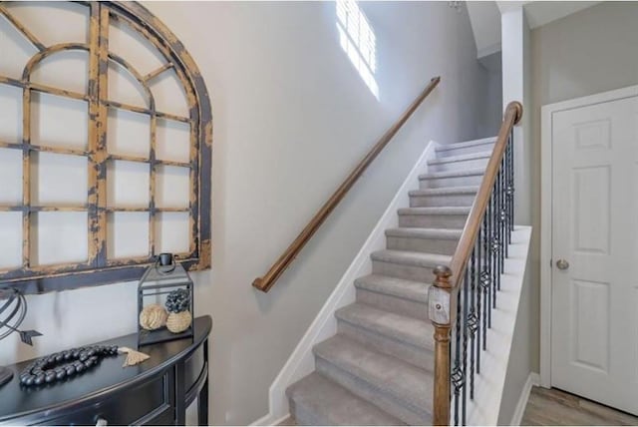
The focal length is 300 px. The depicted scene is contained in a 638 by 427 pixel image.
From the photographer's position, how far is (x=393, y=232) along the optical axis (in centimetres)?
258

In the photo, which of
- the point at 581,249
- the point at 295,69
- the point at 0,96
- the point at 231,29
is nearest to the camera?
the point at 0,96

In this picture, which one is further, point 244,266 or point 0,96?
point 244,266

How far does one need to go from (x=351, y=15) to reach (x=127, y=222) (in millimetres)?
2163

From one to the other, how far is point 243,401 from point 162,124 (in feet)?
4.79

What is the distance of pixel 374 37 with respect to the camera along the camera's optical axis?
2.58 meters

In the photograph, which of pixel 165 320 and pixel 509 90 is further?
pixel 509 90

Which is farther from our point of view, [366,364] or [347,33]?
[347,33]

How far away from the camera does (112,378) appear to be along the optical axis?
0.91m

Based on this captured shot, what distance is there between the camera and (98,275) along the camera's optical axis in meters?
1.14

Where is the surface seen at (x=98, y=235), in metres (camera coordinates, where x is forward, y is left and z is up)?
(1.14, 0.83, -0.08)

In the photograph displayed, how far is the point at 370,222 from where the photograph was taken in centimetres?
250

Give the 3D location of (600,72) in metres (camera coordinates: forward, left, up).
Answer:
(2.19, -2.04, 1.02)

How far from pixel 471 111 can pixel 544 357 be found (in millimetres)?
3024

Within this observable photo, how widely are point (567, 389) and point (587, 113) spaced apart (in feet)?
6.82

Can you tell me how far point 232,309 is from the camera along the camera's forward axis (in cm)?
158

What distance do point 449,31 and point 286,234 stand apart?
11.1ft

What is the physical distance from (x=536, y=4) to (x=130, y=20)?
2.74 meters

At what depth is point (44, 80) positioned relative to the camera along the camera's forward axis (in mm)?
1058

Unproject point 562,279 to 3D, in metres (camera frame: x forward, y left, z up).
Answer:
(2.34, -1.89, -0.51)

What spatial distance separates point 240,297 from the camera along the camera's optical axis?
1.61 meters

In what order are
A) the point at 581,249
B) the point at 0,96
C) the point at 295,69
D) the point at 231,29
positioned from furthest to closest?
1. the point at 581,249
2. the point at 295,69
3. the point at 231,29
4. the point at 0,96

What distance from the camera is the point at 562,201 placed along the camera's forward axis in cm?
233
